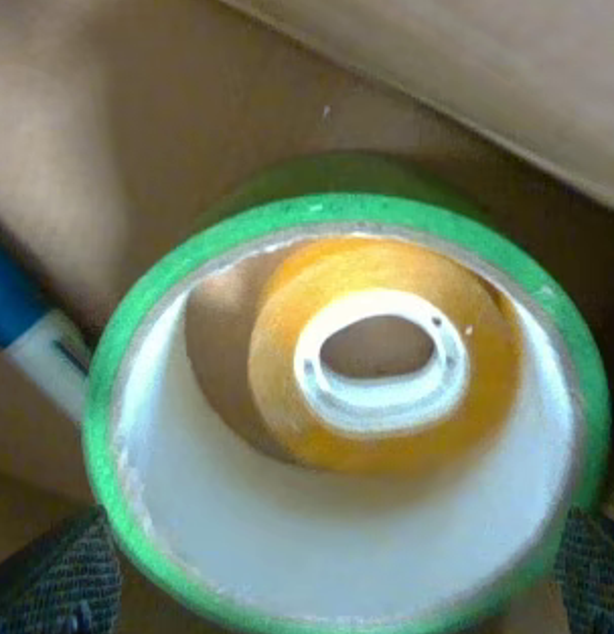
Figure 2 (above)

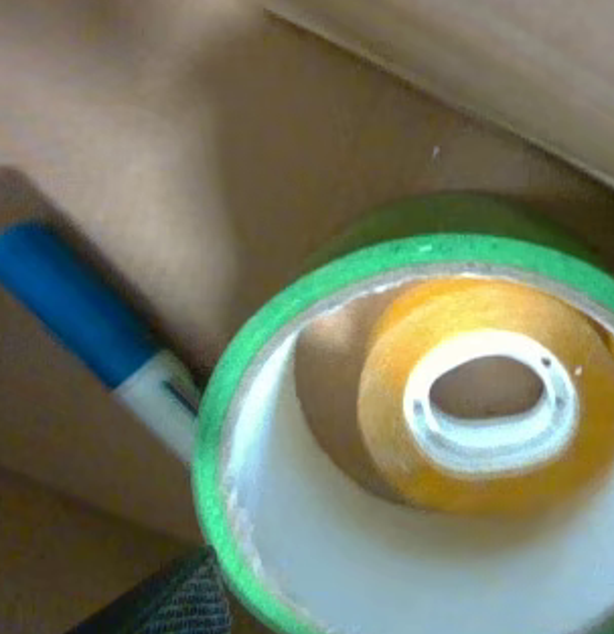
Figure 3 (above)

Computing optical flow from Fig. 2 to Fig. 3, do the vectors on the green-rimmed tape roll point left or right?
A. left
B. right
B.
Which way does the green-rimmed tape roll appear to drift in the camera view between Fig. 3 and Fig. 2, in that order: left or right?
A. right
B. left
B.
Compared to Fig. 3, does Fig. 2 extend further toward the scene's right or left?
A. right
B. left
A.
